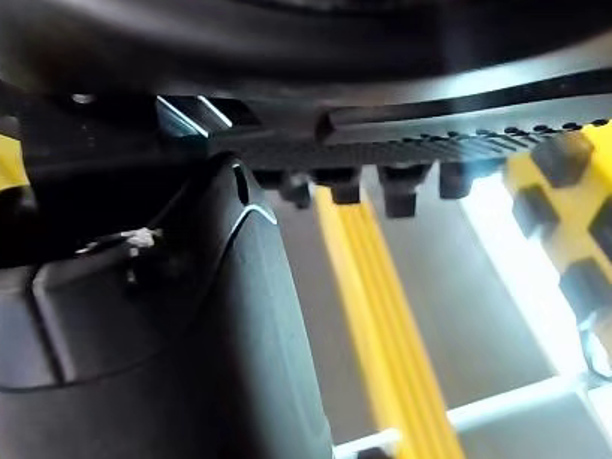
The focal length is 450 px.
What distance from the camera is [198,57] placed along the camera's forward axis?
52 millimetres

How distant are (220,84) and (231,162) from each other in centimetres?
2.1

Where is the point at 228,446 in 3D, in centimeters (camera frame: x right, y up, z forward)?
(-1.1, -3.0, 6.2)

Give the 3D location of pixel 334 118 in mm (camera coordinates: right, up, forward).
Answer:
(5, 18, 72)

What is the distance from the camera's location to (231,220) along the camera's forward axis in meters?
0.070

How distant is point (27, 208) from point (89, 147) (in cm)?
1.4

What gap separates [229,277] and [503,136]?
0.178 feet

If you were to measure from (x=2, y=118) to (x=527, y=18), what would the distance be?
0.248 ft

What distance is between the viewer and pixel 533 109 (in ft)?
0.220

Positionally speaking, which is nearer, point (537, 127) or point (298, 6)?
point (298, 6)

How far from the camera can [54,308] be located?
5.1 cm

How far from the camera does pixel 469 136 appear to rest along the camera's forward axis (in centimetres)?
8.0

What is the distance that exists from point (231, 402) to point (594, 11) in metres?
0.066

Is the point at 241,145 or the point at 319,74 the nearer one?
the point at 319,74

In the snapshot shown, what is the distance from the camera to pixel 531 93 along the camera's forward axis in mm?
63

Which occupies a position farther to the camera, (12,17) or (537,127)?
(537,127)

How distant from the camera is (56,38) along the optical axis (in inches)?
2.12

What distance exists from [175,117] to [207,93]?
0.013 meters

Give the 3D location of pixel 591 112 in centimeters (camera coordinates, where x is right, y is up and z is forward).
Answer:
(4.4, 1.8, 6.8)

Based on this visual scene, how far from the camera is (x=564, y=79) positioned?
6.0cm

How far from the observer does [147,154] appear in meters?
0.068
